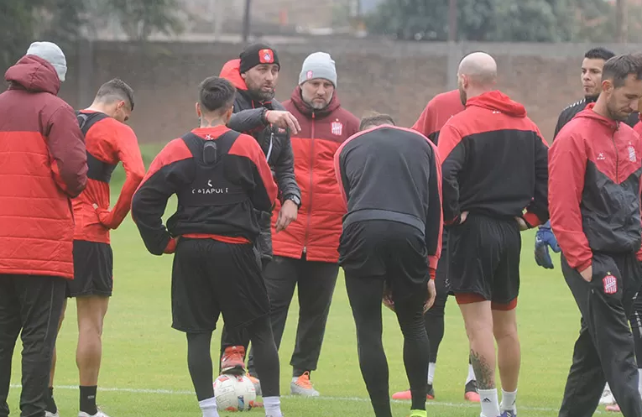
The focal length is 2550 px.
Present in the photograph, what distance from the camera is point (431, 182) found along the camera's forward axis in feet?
50.9

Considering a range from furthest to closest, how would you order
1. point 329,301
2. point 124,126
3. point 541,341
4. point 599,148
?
1. point 541,341
2. point 329,301
3. point 124,126
4. point 599,148

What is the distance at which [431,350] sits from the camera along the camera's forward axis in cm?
2002

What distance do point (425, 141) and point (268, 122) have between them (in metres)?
1.62

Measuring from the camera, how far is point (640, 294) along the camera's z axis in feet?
57.5

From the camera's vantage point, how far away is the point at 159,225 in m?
15.5

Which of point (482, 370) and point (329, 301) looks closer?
point (482, 370)

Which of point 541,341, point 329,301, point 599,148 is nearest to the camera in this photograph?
point 599,148

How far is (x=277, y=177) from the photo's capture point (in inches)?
701

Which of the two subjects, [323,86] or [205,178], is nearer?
[205,178]

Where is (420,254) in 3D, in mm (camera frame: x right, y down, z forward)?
(592, 276, 15218)

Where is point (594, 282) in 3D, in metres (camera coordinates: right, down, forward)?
(1.45, 0.39, 13.47)

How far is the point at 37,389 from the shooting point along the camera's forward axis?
14655 millimetres

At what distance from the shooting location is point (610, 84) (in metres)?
13.8

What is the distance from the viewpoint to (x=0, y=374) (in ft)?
48.0

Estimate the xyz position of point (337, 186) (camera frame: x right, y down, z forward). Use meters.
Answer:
(0.13, -0.17, 19.53)

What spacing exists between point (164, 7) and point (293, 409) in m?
62.8

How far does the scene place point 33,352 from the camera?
48.0ft

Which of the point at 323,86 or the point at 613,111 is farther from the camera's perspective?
the point at 323,86

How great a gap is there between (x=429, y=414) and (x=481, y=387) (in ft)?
4.83

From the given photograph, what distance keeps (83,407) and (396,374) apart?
17.8 ft

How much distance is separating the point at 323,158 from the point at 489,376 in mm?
3895

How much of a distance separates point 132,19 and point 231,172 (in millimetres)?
63655
